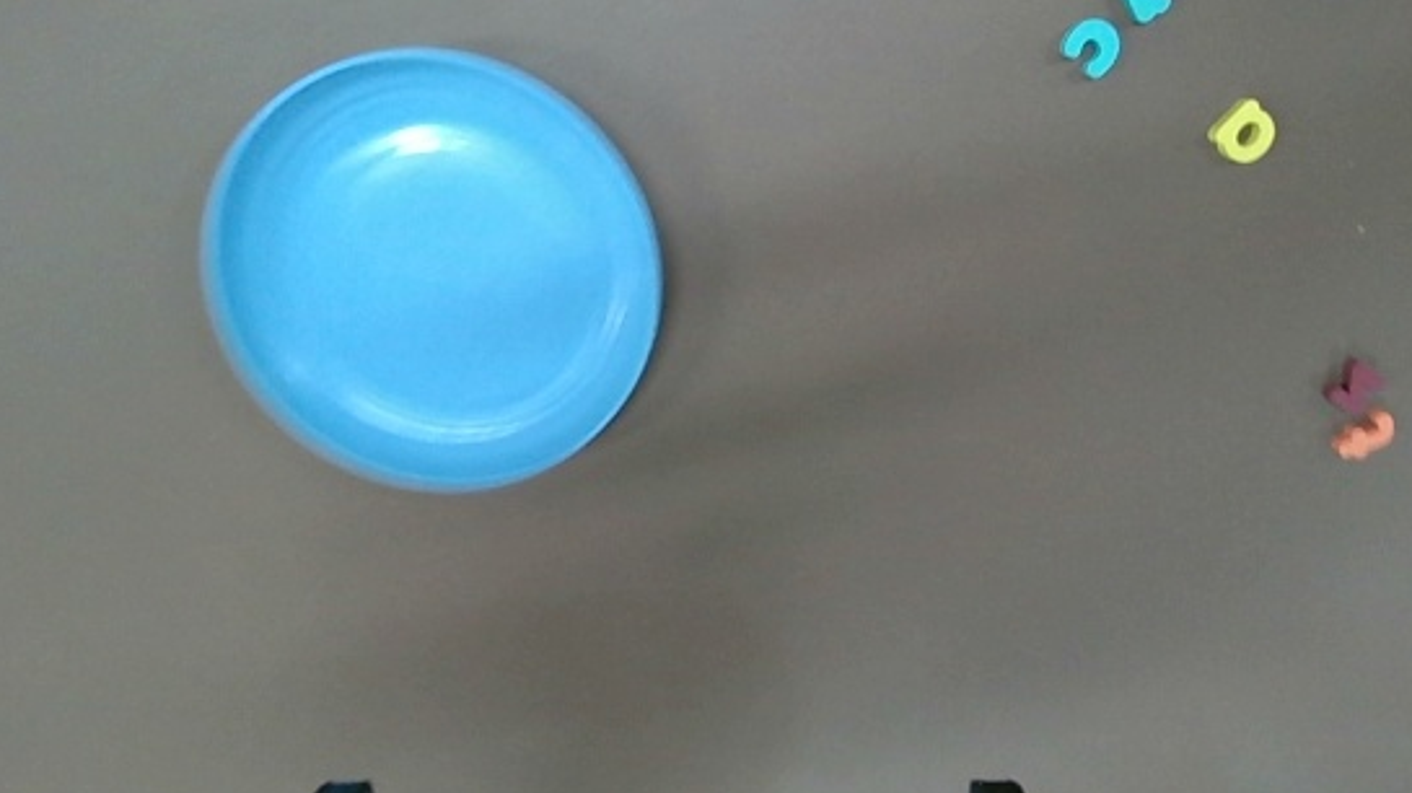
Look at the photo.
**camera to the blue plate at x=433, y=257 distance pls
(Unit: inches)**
18.0in

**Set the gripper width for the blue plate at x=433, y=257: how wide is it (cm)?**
19.8cm

